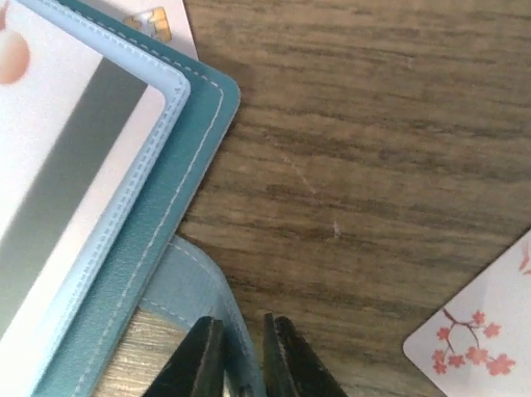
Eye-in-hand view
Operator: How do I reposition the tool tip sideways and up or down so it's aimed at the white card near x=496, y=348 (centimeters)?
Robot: right by 6.4 cm; down by 0.6 cm
